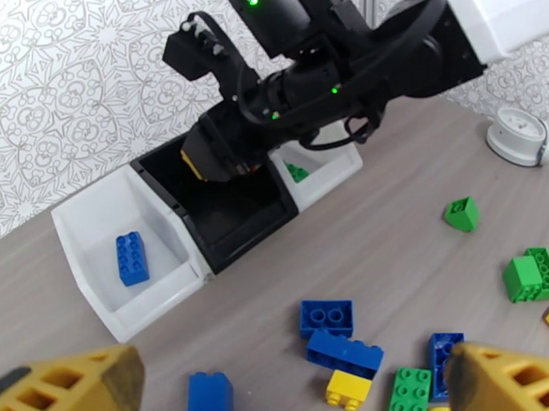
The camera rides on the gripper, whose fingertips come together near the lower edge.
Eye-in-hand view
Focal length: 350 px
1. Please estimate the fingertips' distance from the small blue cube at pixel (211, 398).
About 19.7 cm.
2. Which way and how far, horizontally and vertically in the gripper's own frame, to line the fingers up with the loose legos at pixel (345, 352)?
Right: 4.6 cm; down: 14.9 cm.
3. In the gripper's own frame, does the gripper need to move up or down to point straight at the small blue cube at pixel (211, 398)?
Down.
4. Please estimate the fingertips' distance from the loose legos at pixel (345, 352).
About 19.7 cm.
